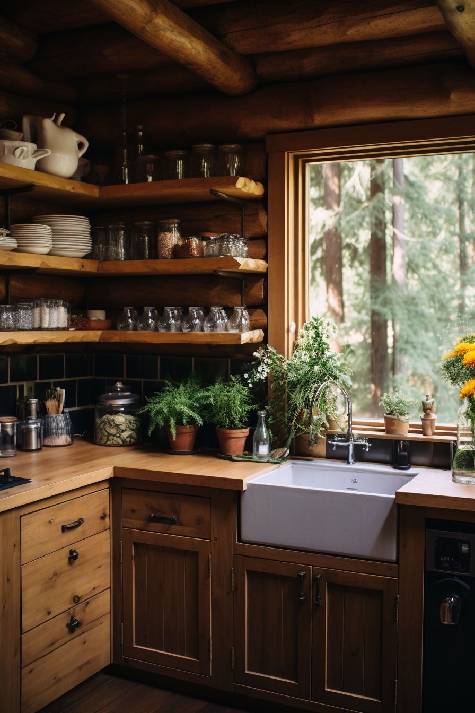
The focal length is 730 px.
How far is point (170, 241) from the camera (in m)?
3.443
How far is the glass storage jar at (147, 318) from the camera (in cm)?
349.8
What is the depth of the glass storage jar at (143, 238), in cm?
355.7
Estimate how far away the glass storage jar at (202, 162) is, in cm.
341.2
